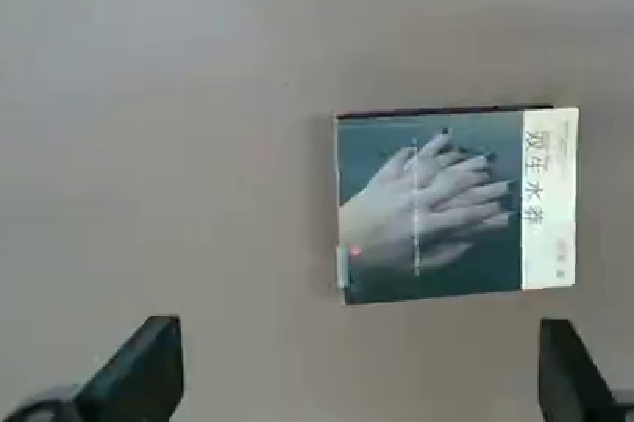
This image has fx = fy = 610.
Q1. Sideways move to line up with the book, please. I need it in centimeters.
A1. Right 5.5 centimeters

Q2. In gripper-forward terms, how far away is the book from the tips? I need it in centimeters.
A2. About 36.6 centimeters

